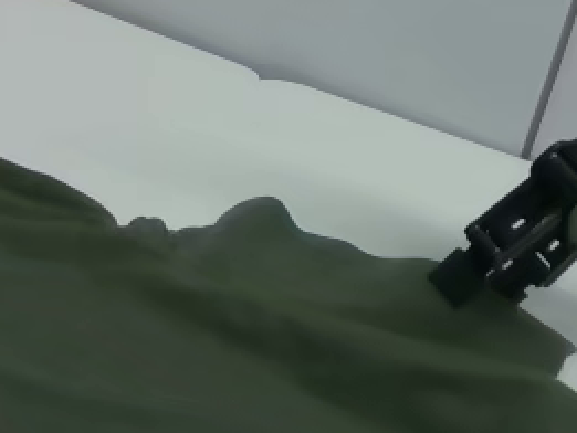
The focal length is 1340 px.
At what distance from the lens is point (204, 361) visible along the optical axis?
1.673 feet

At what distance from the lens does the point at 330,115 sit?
867 mm

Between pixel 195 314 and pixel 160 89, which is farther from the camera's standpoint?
pixel 160 89

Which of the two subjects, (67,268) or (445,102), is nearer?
(67,268)

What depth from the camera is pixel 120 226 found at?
606 mm

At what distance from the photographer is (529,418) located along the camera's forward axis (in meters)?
0.512

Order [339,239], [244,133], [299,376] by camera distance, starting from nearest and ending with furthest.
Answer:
[299,376], [339,239], [244,133]

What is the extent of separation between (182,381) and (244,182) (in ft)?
0.769

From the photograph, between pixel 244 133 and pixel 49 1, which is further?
pixel 49 1

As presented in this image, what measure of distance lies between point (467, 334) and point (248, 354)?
0.105 meters

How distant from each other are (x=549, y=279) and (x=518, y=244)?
31mm

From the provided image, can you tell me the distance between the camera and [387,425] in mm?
497

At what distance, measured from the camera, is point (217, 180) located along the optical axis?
0.705 meters

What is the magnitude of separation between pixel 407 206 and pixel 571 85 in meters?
0.181

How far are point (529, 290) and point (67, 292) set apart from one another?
24.3 centimetres

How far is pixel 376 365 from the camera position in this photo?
52.7 cm

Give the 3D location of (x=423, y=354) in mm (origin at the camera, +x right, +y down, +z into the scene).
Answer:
(53, 55, 536)

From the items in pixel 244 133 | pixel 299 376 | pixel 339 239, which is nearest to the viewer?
pixel 299 376

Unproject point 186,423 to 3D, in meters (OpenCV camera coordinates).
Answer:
(-0.035, 0.072, 0.464)

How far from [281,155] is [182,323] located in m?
0.250

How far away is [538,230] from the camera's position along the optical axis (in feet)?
1.923

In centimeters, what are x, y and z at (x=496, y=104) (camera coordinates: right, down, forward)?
(13.3, -7.2, 88.1)

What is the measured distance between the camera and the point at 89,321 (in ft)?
1.696
